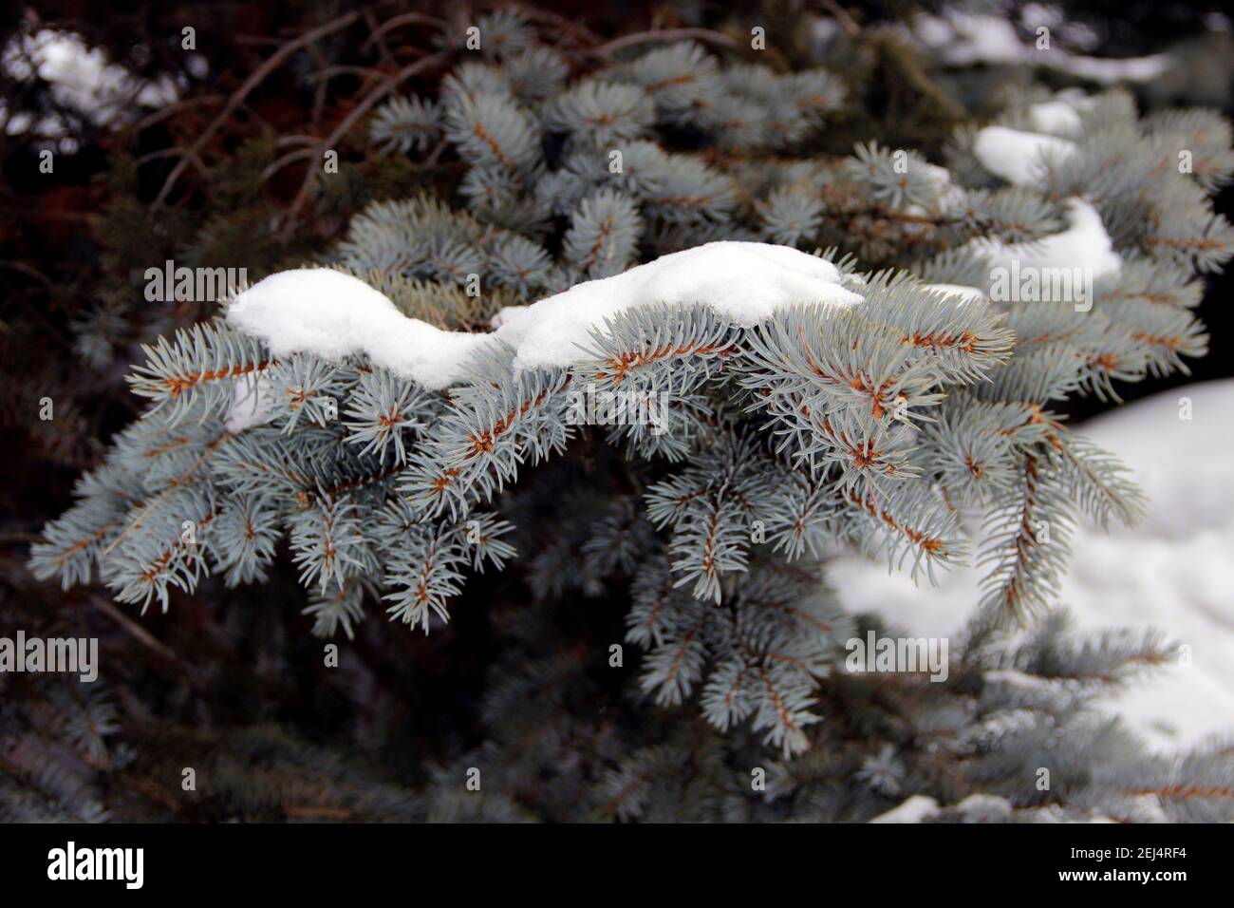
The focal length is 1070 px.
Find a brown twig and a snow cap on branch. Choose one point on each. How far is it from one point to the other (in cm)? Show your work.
Brown twig: pixel (243, 93), depth ~ 85.1 cm
Snow cap on branch: pixel (533, 327), depth ~ 57.3 cm
Offset across the image ~ 33.5 cm
Depth offset = 85.1 - 57.3 = 27.8 cm
Distance = sqrt(offset across the image**2 + depth offset**2) = sqrt(33.5**2 + 27.8**2) = 43.5 cm
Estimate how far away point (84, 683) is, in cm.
84.8
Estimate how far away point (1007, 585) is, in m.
0.61
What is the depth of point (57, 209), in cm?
86.9
